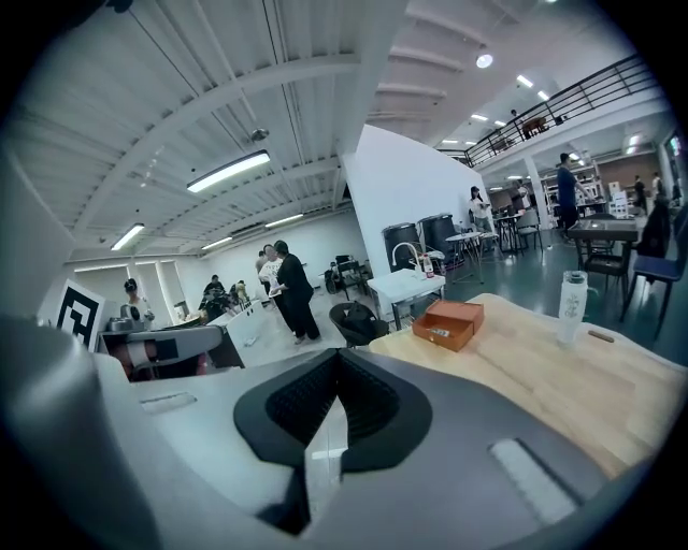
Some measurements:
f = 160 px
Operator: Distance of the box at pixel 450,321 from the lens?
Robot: 624 mm
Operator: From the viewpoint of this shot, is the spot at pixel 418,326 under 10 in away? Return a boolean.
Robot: False
